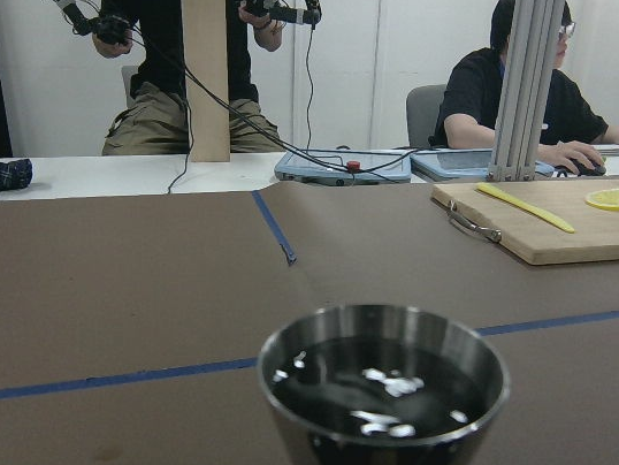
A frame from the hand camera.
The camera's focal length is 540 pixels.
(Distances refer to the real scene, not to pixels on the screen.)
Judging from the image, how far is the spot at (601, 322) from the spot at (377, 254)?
About 21.0 cm
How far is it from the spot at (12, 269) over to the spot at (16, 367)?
About 16.6 cm
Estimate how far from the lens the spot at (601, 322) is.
About 42.6 cm
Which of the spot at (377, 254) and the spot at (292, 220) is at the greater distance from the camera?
The spot at (292, 220)
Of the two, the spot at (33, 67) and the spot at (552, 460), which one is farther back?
The spot at (33, 67)
